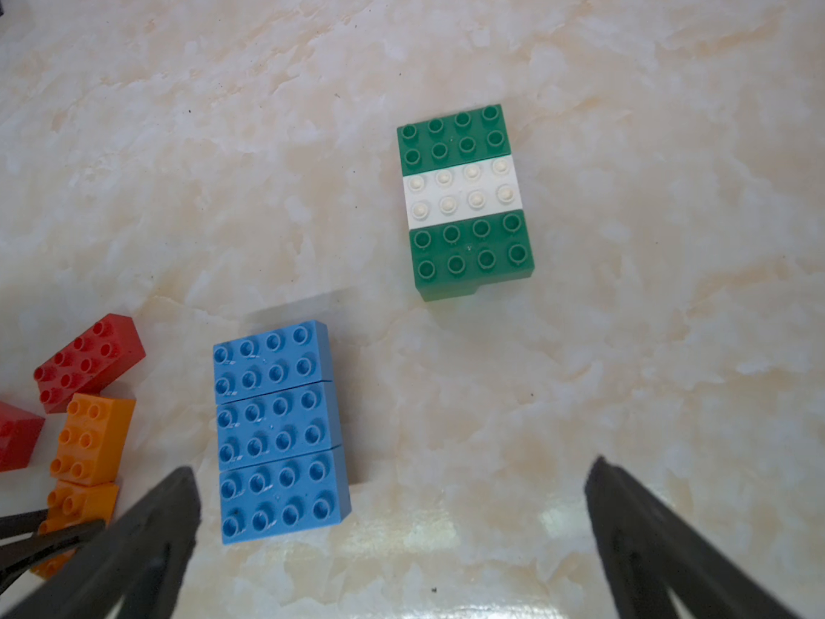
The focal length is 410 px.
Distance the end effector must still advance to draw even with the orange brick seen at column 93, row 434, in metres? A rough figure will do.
0.12

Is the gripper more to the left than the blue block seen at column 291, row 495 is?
no

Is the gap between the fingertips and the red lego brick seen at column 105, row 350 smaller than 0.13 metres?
no

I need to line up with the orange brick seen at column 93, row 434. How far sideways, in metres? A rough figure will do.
left: 0.20

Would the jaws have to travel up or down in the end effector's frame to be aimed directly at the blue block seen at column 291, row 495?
down

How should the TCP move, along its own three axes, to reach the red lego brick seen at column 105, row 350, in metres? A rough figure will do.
left: 0.20 / down: 0.08 / forward: 0.16

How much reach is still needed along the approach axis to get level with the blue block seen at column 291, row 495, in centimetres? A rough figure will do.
7

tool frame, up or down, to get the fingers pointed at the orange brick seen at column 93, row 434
down

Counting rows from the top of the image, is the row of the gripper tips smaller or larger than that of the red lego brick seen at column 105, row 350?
larger

